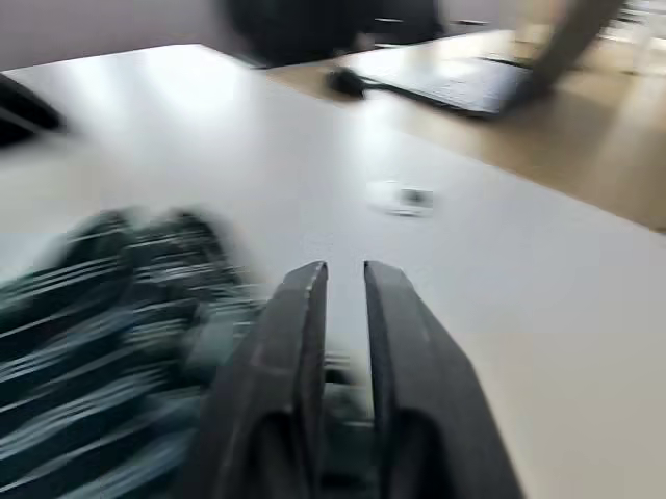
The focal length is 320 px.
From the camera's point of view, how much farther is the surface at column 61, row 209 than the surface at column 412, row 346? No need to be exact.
0.23 m
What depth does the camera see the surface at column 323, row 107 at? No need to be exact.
0.49 m
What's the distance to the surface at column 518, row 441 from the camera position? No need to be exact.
0.15 m
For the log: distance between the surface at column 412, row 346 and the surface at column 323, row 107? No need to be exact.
0.51 m
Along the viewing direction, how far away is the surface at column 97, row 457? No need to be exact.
0.14 m
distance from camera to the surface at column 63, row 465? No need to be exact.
0.13 m
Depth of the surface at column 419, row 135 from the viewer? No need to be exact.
0.44 m
